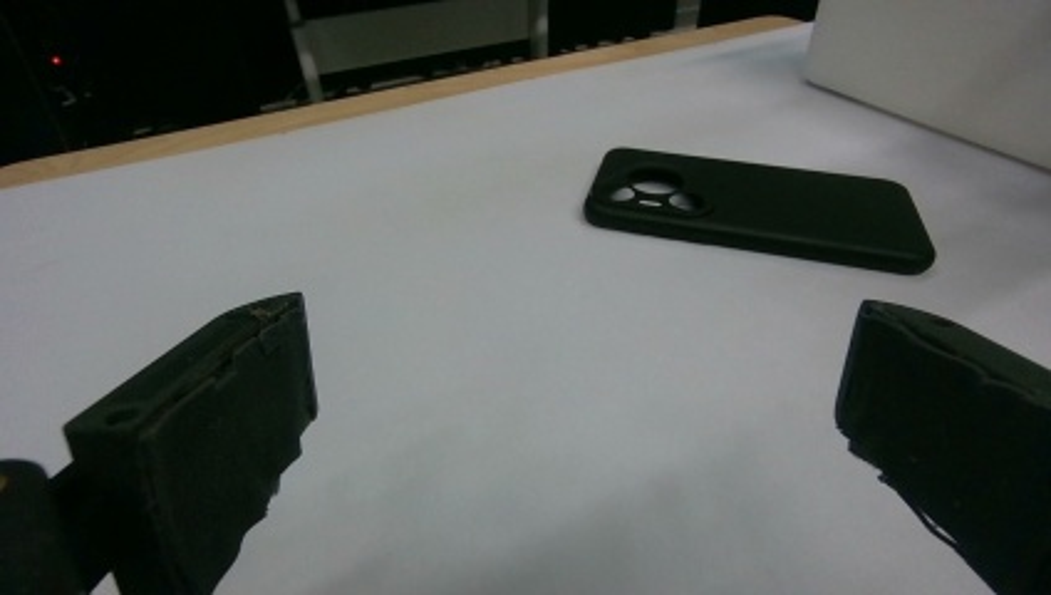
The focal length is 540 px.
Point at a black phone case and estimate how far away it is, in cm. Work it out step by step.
Pixel: (829, 216)
Edges: (596, 181), (925, 231)
Size in the image = sqrt((925 - 596)^2 + (231 - 181)^2) = 333 px
Physical size: about 16.0 cm
Distance = focal length * physical size / size in the image = 540 * 16.0 / 333 = 25.9 cm
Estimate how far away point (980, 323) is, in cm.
22.1
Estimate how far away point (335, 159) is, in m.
0.342
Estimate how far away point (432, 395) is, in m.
0.198
